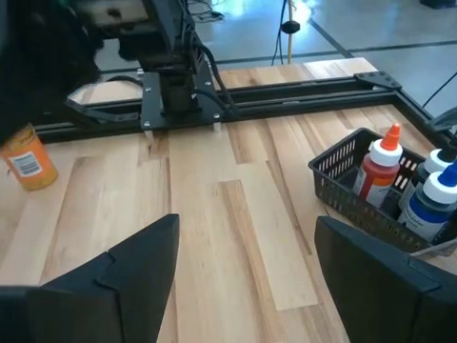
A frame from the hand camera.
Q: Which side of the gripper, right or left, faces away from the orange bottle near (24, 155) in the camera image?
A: Right.
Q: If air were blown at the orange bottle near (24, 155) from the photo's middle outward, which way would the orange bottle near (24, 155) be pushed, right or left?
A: Left.
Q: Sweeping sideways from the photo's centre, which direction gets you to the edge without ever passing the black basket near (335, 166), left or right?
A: Left.
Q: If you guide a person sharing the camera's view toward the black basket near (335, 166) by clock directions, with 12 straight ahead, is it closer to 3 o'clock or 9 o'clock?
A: 3 o'clock.
